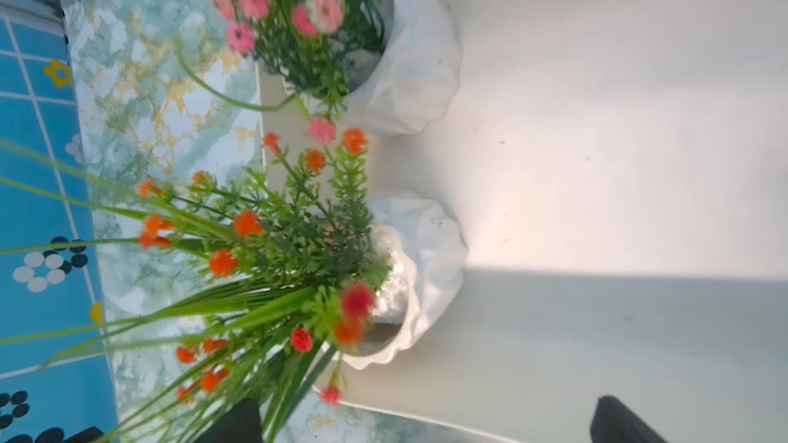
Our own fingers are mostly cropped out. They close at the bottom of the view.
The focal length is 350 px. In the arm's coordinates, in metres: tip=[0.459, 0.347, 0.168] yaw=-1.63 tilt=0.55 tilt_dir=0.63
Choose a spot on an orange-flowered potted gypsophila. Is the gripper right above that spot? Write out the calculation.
Orange-flowered potted gypsophila: at (293, 264)
Going straight down, the gripper lands at: (498, 293)
Offset right in the image ~ -0.066 m
Offset up in the image ~ 0.032 m
Image right, in the arm's axes = (cos(yaw), sin(yaw)) = (cos(-1.63), sin(-1.63)) = (-0.059, -0.998)
Image up, in the arm's axes = (-sin(yaw), cos(yaw)) = (0.998, -0.059)
Move = offset right * image right + offset up * image up = -0.066 * (-0.059, -0.998) + 0.032 * (0.998, -0.059) = (0.036, 0.064) m
New position = tip + move = (0.459, 0.347) + (0.036, 0.064) = (0.495, 0.411) m
Distance to move = sqrt(0.036**2 + 0.064**2) = 0.073 m
Lined up (within 0.02 m)? 0.073 >= 0.02, so no
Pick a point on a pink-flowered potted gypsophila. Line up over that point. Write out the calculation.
Pink-flowered potted gypsophila: at (362, 69)
Going straight down, the gripper lands at: (498, 293)
Offset right in the image ~ -0.059 m
Offset up in the image ~ 0.121 m
Image right, in the arm's axes = (cos(yaw), sin(yaw)) = (cos(-1.63), sin(-1.63)) = (-0.059, -0.998)
Image up, in the arm's axes = (-sin(yaw), cos(yaw)) = (0.998, -0.059)
Move = offset right * image right + offset up * image up = -0.059 * (-0.059, -0.998) + 0.121 * (0.998, -0.059) = (0.124, 0.052) m
New position = tip + move = (0.459, 0.347) + (0.124, 0.052) = (0.583, 0.399) m
Distance to move = sqrt(0.124**2 + 0.052**2) = 0.134 m
Already lined up (within 0.02 m)? 0.134 >= 0.02, so no
